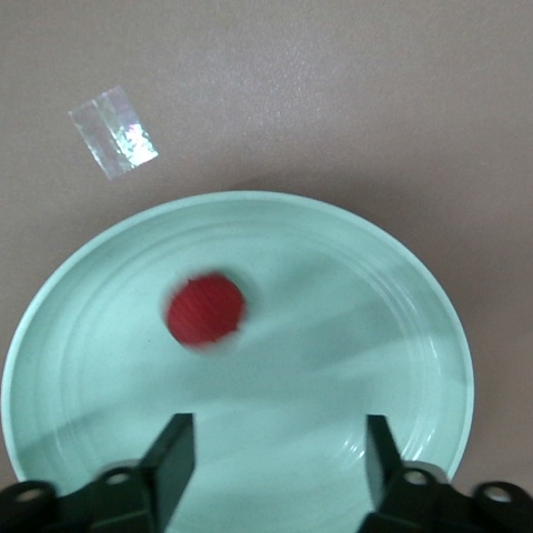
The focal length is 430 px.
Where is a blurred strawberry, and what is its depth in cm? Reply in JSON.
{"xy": [205, 312], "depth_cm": 17.1}
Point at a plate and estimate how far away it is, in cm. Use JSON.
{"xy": [414, 301], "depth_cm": 18.7}
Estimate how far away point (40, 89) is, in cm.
16.5
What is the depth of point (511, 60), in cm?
18.0
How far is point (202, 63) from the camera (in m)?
0.169
